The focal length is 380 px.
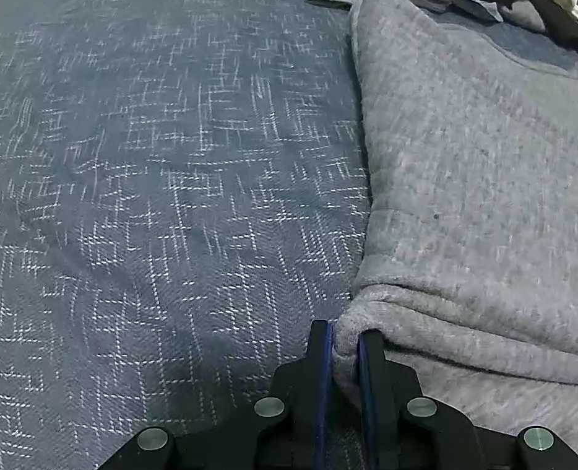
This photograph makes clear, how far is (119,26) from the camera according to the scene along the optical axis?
0.715 feet

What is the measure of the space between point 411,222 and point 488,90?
0.376 feet

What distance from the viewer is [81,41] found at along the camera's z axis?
20.6cm

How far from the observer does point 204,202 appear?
5.98 inches

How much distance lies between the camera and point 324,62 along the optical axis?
21.7cm

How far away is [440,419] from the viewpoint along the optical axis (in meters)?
0.065

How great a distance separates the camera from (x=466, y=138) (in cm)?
16.4

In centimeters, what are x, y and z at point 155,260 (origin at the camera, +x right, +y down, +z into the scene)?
(-5.0, 0.9, 13.5)

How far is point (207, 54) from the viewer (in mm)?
209

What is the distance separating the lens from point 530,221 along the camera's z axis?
0.145 m

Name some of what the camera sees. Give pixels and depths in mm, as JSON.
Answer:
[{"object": "grey sweatshirt", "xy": [513, 192], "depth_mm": 152}, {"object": "blue bedspread", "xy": [93, 180], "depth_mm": 151}]

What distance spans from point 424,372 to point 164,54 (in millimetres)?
216

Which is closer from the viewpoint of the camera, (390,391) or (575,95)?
(390,391)

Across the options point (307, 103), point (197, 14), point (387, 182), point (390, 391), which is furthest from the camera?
point (197, 14)

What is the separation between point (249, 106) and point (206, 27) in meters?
0.090

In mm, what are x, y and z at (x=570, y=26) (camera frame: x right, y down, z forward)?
(366, -284, 347)

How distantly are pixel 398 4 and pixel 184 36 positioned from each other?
0.137 meters

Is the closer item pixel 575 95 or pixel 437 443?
pixel 437 443
